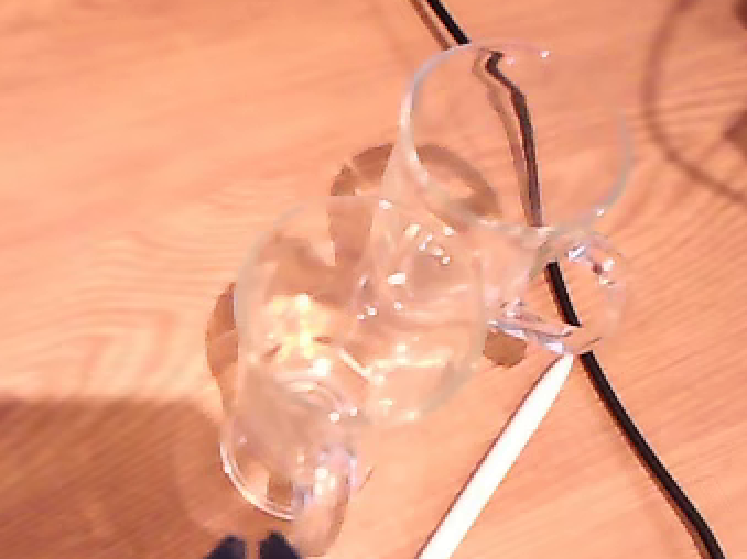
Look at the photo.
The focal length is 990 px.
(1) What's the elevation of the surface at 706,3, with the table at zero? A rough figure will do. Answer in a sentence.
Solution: Its height is 0.00 m.
